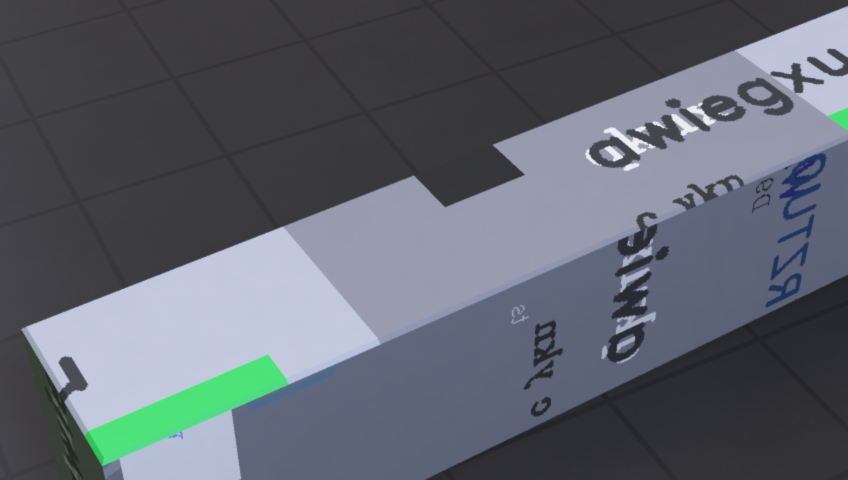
Prompt: Work out how far the point at [565, 461] is from the camera's viewpoint. I need it in centimetres. Answer in a sentence.
Response: The range from the camera to the point at [565, 461] is 30.3 cm.

Prompt: Next: the point at [669, 142] or the point at [278, 452], which is closer to the camera? Answer in a sentence.
Response: In the depth comparison of the point at [669, 142] and the point at [278, 452], the closer one is the point at [278, 452].

Prompt: Is the distance from the camera to the point at [405, 317] smaller than the distance from the camera to the point at [77, 291]? Reply YES or NO.
Response: YES

